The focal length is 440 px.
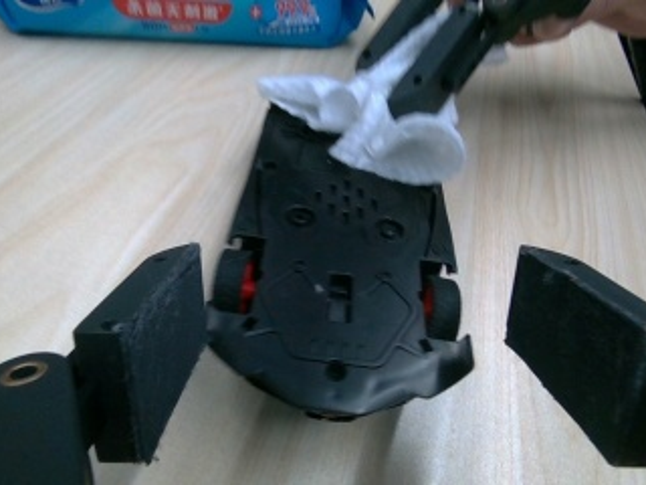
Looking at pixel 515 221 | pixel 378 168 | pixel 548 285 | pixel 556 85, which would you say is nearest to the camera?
pixel 548 285

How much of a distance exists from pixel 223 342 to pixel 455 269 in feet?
0.24

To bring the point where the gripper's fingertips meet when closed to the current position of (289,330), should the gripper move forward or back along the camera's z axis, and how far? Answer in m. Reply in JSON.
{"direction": "back", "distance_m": 0.021}

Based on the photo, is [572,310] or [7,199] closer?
[572,310]

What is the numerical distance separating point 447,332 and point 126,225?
0.12 m

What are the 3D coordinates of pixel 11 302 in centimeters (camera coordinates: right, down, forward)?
(-10.1, 1.9, 13.9)

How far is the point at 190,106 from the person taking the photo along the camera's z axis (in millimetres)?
219

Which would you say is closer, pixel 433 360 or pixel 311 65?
pixel 433 360

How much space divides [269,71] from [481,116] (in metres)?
0.12

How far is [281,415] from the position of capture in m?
0.13

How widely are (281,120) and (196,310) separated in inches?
3.83

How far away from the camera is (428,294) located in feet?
0.41

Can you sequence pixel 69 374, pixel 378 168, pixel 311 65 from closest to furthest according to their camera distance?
1. pixel 69 374
2. pixel 378 168
3. pixel 311 65

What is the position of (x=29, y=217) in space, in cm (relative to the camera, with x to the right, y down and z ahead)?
(-11.0, -0.9, 16.2)

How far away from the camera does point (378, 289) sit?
0.12 m

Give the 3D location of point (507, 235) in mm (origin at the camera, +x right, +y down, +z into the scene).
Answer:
(79, -3, 189)

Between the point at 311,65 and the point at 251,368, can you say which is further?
the point at 311,65

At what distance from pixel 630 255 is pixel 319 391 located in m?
0.17

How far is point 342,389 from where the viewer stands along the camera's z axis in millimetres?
100

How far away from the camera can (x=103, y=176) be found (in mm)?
180

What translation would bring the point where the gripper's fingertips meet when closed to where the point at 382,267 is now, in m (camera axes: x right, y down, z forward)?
(0.008, 0.000, 0.012)

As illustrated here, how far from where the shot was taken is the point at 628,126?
265 millimetres

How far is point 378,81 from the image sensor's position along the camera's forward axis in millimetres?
145

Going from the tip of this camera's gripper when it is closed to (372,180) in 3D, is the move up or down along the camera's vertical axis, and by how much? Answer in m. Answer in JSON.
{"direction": "up", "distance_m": 0.028}

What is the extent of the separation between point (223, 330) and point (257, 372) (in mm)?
12

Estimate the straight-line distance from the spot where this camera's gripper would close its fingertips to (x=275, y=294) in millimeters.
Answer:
25

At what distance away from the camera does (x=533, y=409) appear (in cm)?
14.0
